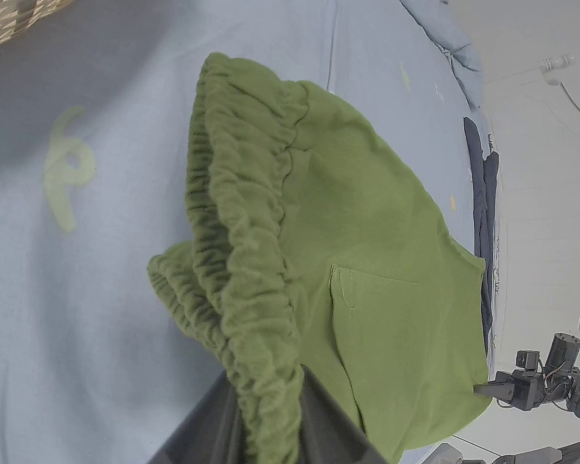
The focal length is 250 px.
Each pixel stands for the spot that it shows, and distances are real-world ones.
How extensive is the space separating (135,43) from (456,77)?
3.093ft

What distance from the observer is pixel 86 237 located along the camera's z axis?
81 mm

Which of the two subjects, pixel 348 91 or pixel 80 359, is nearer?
pixel 80 359

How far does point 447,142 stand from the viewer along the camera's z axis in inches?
16.94

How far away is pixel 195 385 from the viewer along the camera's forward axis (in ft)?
0.34

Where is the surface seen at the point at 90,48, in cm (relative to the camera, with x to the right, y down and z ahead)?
(-9.2, -9.0, 8.1)

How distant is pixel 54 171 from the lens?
73 mm

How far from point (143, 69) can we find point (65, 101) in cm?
4.1

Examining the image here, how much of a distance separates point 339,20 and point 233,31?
0.16m

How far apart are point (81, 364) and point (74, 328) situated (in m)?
0.02

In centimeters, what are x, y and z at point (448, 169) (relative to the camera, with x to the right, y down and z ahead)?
(28.6, -11.3, 40.6)

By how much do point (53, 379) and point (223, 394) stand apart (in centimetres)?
7.5

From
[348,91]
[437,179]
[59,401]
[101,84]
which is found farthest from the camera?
[437,179]

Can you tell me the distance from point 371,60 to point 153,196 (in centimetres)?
29.1

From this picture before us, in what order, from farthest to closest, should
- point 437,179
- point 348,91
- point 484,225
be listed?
point 484,225 > point 437,179 > point 348,91

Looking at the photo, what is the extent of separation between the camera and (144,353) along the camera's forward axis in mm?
91

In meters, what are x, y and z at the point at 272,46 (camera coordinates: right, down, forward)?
(-0.010, -0.133, 0.155)

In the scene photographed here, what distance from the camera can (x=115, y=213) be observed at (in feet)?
0.29

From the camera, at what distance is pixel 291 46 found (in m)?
0.17

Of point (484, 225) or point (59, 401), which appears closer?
point (59, 401)

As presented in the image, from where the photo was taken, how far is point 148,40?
0.10 meters

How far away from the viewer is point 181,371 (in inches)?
3.96

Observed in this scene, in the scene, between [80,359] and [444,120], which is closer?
[80,359]
